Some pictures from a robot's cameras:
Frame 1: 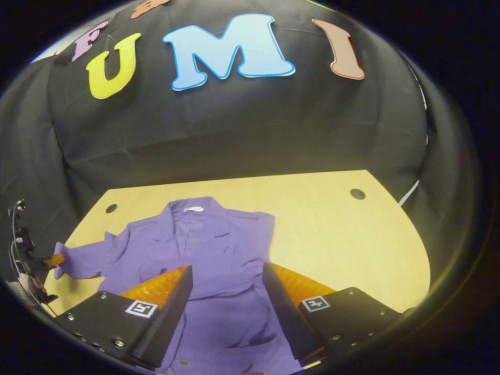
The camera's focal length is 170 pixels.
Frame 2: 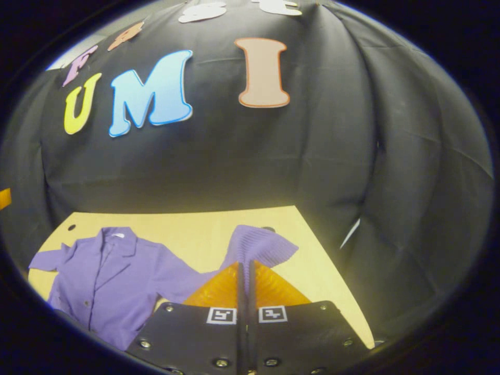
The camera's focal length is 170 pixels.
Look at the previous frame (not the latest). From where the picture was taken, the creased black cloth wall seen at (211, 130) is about 46.8 cm away.
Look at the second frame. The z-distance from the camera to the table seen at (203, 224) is 53.2 cm.
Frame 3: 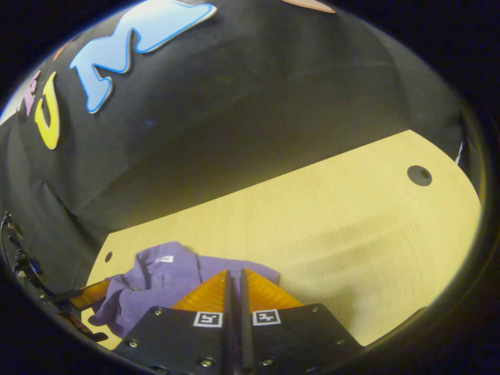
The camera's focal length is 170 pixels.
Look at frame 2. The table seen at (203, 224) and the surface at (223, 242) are 12.1 cm apart.
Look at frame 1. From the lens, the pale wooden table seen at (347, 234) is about 33.9 cm away.
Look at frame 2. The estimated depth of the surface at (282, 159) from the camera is 54.9 cm.
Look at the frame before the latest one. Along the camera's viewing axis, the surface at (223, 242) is 45.0 cm out.
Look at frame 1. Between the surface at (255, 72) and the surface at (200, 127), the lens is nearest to the surface at (255, 72).
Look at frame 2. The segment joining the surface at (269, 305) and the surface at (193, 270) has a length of 34.6 cm.
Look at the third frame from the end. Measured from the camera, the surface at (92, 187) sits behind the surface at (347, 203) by 12.6 cm.
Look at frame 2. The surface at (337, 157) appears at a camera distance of 50.6 cm.
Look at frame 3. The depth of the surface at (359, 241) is 17.8 cm.
